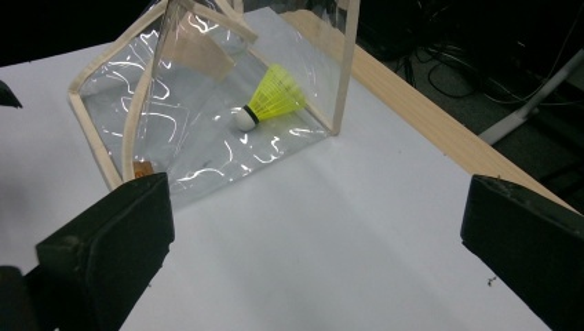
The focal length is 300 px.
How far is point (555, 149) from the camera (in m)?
1.30
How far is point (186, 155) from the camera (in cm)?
32.8
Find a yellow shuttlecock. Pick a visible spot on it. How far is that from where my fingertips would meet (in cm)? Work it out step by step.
Where the fingertips would meet: at (315, 182), depth: about 11.2 cm
Yellow shuttlecock: at (273, 97), depth: about 36.6 cm
Ahead = object depth - fingertip depth = 36.6 - 11.2 = 25.4 cm
Right of the fingertips: about -3.1 cm
Down from the fingertips: about -8.9 cm
Straight-line distance = sqrt(ahead^2 + right^2 + down^2) = sqrt(25.4^2 + (-3.1)^2 + (-8.9)^2) = 27.1 cm
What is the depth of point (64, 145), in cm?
31.8
